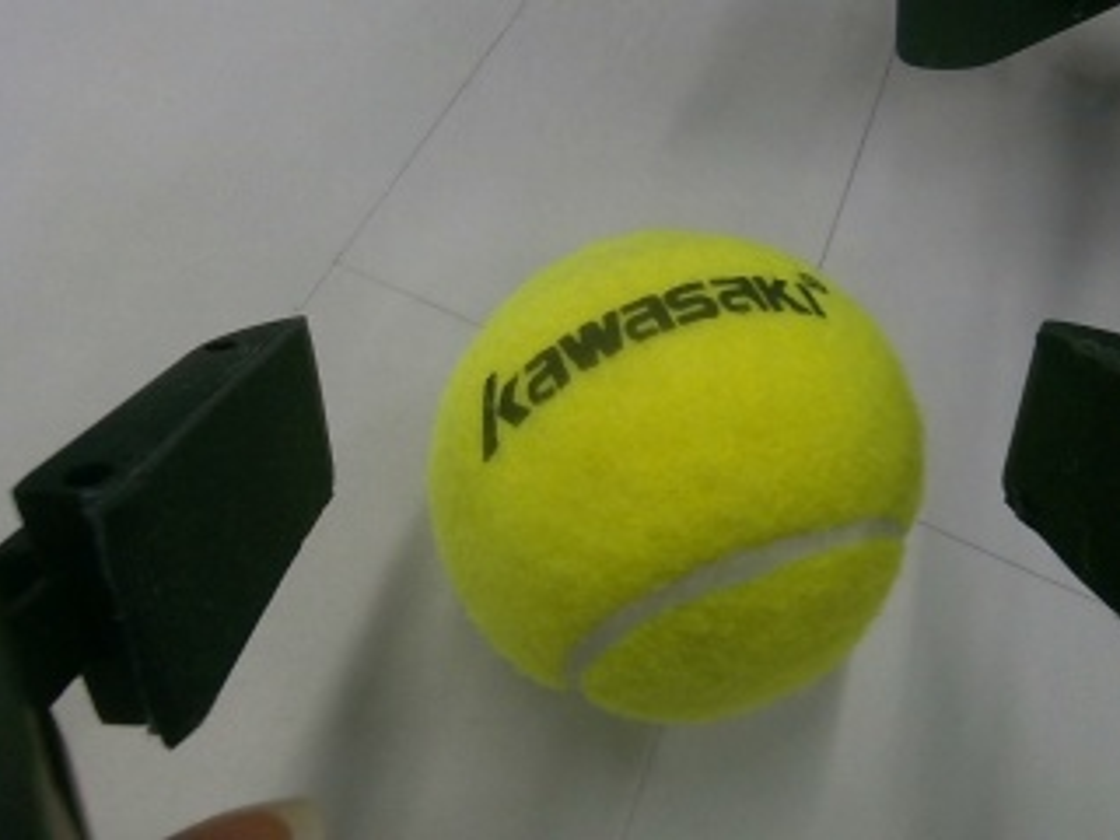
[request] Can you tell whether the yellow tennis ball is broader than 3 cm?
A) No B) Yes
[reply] B
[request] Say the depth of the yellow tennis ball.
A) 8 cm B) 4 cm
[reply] A
